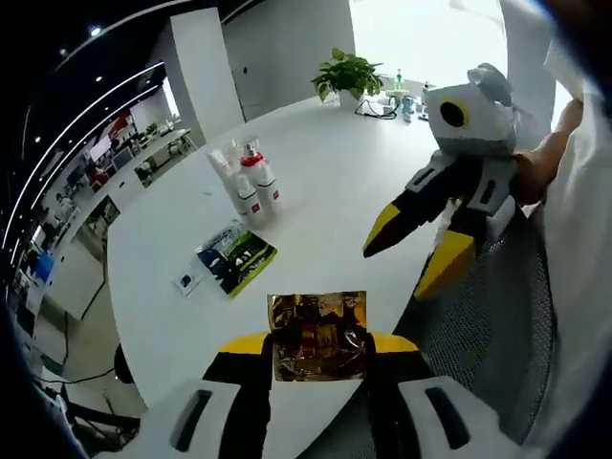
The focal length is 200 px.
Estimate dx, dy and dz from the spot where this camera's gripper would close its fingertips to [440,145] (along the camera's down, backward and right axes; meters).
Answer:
(-0.140, -0.024, 0.120)

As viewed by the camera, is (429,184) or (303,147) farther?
(303,147)

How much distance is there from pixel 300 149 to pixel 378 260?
1.533 ft

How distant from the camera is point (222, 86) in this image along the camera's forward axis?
182.6 cm

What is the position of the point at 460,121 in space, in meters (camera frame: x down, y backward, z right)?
(-0.092, -0.105, 0.111)

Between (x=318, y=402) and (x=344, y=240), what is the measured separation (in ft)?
0.84

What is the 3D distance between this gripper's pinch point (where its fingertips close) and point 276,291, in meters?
0.18

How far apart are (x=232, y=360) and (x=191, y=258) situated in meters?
0.36

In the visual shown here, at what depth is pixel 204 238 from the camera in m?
0.40

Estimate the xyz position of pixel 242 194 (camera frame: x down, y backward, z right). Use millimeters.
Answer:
(-83, -334, -129)

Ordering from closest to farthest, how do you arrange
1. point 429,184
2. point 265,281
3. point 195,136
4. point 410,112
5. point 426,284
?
point 426,284
point 429,184
point 265,281
point 410,112
point 195,136

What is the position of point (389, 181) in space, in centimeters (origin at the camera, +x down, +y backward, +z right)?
(-14.2, -44.0, 17.5)

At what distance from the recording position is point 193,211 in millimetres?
473

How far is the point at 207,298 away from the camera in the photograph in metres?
0.30

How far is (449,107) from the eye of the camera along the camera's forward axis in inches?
4.05

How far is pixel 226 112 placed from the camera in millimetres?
2097

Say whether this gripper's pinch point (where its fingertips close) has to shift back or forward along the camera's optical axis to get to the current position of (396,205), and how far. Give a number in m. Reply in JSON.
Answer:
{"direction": "forward", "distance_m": 0.035}

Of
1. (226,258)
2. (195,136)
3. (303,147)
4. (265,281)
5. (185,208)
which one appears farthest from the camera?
(195,136)

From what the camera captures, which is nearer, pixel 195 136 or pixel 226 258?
pixel 226 258

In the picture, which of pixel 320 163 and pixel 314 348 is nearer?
pixel 314 348

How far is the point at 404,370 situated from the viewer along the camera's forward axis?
0.07m

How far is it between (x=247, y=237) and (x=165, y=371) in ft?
0.98

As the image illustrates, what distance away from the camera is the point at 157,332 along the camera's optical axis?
0.26m

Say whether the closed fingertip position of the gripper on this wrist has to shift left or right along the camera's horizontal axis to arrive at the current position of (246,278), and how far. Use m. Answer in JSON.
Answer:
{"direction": "left", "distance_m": 0.112}

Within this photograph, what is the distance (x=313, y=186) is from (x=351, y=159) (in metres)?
0.16

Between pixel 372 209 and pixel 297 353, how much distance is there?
1.081ft

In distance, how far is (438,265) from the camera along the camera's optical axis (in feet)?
0.33
